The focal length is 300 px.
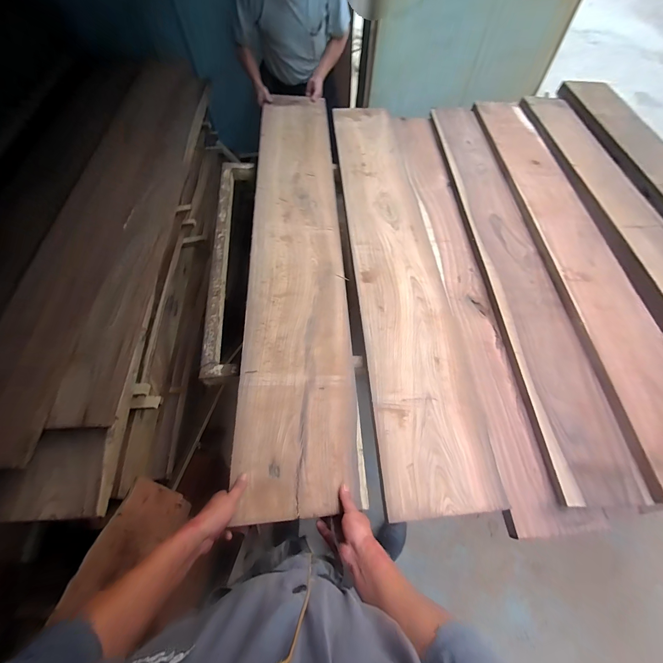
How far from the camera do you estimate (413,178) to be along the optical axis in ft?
4.188

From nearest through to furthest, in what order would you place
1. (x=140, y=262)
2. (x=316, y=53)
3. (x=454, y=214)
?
(x=140, y=262)
(x=454, y=214)
(x=316, y=53)

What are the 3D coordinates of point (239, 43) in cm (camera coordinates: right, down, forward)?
(-43.8, -136.8, 140.3)

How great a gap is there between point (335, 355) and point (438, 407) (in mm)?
314

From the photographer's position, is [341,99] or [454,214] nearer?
[454,214]

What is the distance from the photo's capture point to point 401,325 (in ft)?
3.047

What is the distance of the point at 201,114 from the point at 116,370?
4.401ft

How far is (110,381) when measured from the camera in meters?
0.797

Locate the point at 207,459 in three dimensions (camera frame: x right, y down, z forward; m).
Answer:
(-0.494, 0.512, 1.182)

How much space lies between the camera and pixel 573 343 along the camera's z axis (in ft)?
2.892

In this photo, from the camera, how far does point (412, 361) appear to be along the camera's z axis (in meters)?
0.873

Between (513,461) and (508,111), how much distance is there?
162.7cm

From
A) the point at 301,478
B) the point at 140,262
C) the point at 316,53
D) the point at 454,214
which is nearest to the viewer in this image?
the point at 301,478

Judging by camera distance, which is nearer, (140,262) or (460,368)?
(460,368)

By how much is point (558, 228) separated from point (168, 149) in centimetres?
161.9

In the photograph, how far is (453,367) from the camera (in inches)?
34.02

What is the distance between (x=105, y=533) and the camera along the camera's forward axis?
0.694m

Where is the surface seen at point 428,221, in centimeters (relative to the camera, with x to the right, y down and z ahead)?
(38.2, -43.3, 116.0)

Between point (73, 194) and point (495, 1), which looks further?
point (495, 1)

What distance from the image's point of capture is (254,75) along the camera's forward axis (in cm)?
139.7

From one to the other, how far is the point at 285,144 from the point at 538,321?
3.934 ft

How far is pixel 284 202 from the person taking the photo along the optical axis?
109.3 cm

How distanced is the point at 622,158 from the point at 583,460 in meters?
1.438
